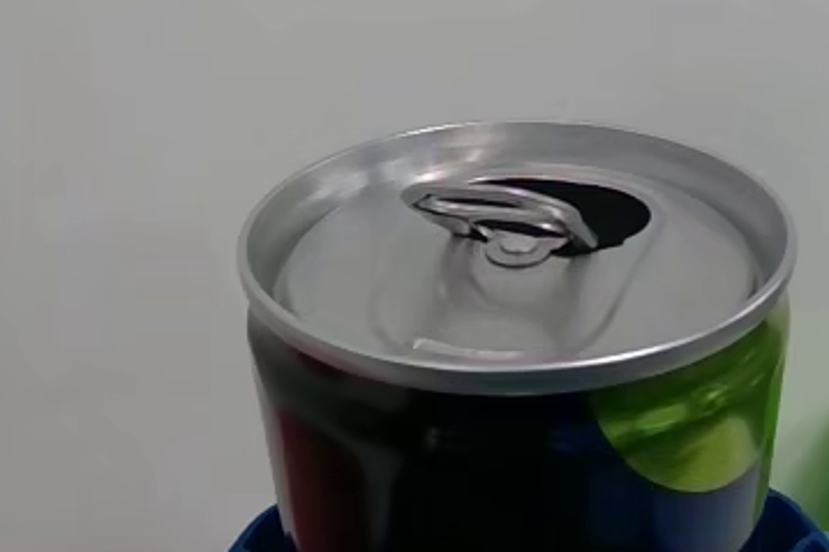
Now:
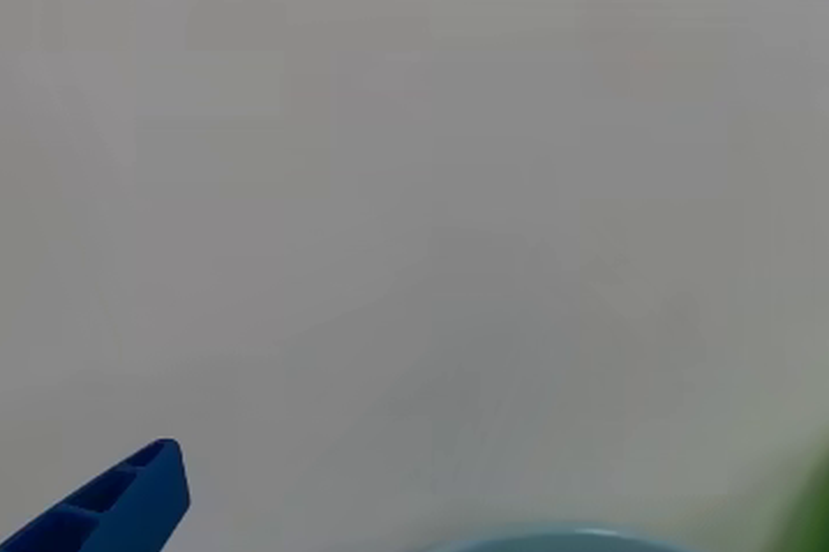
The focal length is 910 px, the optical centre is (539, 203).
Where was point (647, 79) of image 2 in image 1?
[660, 125]
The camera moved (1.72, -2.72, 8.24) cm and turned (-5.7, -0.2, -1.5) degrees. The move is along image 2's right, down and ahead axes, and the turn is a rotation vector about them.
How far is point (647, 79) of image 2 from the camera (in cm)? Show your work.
In image 1: (660, 125)
Lens distortion: small
With the camera's turn undone = (660, 125) rotated by (5.7, 0.2, 1.5) degrees = (668, 36)
Parallax in y = 36 − 79 = -43 px
Pixels from centre = 36 − 203 = -167 px
Depth = (focal length × move down − pixels from centre × move ahead) ÷ parallax = (910 × (-2.72) − (-167) × 8.24) ÷ (-43) = (-2475.2 − (-1376.08)) ÷ (-43) = -1099.12 ÷ (-43) = 25.6 cm
